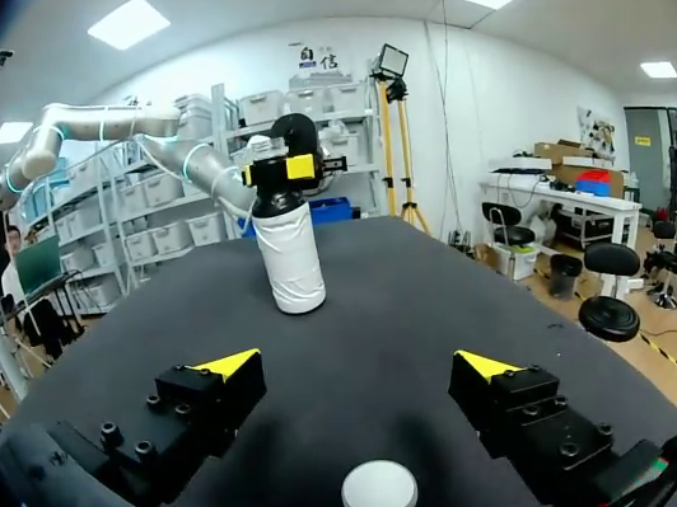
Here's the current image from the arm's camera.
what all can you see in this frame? A dark tabletop with a wrapped bottle and a round white object, a robot arm, black and yellow gripper jaws, shelves of bins, a yellow tripod light, stools and a desk.
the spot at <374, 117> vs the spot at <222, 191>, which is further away The spot at <374, 117>, by depth.
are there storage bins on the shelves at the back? Yes, several bins
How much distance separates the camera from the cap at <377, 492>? Close to 86 millimeters.
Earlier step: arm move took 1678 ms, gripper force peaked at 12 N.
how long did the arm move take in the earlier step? 1678 ms
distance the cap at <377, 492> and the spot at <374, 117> My estimate is 2002 millimeters.
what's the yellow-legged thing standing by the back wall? A tripod work light
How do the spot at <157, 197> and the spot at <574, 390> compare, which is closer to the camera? I'd say the spot at <574, 390>.
